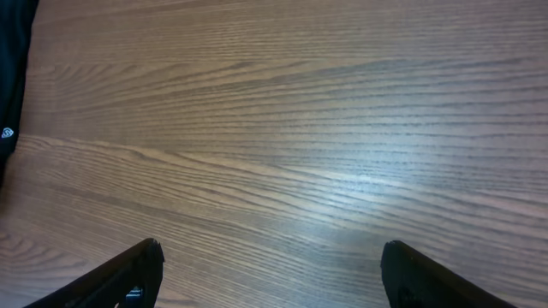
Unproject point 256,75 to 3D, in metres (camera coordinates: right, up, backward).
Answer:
(-0.018, 0.092, -0.332)

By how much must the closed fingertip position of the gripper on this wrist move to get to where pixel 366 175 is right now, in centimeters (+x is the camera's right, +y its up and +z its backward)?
(9.3, 1.2, -17.6)

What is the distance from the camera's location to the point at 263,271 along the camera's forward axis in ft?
0.954

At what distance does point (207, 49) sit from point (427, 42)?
0.257 metres

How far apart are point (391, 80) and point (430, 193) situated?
0.115 m

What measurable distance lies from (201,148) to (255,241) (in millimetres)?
130

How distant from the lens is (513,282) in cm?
22.0

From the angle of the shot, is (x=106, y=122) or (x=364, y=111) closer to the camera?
(x=364, y=111)

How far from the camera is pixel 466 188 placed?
24.1 centimetres

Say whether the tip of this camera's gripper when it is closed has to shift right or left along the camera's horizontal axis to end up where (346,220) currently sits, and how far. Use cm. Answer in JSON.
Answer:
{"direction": "right", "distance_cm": 7.3}

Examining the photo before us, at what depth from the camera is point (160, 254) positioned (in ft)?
0.307

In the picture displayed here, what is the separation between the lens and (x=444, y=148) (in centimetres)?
25.1

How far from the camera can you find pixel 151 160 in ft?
1.202

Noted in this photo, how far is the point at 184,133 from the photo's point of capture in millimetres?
355

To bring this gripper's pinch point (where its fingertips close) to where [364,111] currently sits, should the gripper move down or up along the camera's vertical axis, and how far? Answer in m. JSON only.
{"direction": "up", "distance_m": 0.077}

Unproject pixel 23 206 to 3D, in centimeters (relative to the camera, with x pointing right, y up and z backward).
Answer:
(-39.9, -8.6, -44.2)

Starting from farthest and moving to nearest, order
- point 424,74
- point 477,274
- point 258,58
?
point 258,58 → point 424,74 → point 477,274

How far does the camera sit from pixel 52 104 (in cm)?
45.8

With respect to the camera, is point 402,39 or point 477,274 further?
point 402,39

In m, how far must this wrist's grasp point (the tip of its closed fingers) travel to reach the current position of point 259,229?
0.211

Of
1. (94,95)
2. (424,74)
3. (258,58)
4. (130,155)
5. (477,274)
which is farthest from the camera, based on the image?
(94,95)

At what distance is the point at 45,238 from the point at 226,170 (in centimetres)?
31.8

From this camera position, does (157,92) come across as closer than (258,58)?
No

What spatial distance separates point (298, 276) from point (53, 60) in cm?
53.4

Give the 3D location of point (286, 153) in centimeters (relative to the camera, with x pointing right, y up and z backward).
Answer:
(1.6, -0.1, -30.3)

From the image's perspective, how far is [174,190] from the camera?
0.346 m

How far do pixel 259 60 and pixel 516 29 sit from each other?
0.821 ft
